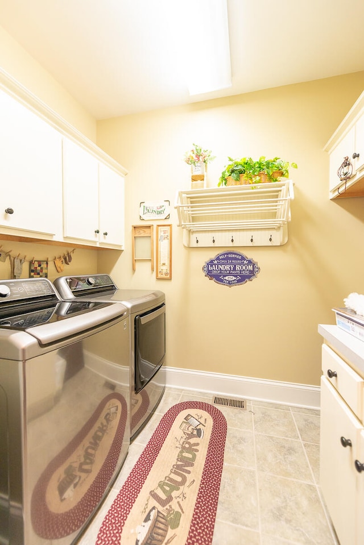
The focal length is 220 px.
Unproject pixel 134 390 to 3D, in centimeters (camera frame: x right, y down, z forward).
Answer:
(-32, 80, 151)

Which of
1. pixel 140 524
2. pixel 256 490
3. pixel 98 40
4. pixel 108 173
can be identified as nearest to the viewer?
pixel 140 524

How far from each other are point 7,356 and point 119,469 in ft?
3.43

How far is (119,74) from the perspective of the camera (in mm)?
1800

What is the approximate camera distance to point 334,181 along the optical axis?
1.72m

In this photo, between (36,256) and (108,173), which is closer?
(36,256)

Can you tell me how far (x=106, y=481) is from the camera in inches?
44.7

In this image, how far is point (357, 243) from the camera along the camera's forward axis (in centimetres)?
178

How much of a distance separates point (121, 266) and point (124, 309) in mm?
1021

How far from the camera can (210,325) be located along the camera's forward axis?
2.12m

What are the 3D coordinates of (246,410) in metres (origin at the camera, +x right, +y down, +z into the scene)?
(0.54, 1.15, 1.87)

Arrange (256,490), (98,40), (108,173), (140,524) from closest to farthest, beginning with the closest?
(140,524)
(256,490)
(98,40)
(108,173)

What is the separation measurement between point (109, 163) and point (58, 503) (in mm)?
2243

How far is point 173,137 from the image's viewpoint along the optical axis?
216cm

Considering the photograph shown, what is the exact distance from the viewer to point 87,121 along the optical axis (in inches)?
88.0

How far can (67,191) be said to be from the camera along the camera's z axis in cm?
157

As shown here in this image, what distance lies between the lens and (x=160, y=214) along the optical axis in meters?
2.20

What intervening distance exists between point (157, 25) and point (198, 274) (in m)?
1.77

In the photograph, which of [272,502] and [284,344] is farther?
[284,344]

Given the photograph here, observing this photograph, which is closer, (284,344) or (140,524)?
(140,524)

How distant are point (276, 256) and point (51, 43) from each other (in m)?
2.28

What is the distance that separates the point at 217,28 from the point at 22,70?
4.44 ft

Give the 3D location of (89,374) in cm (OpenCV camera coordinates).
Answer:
(-42, 47, 102)
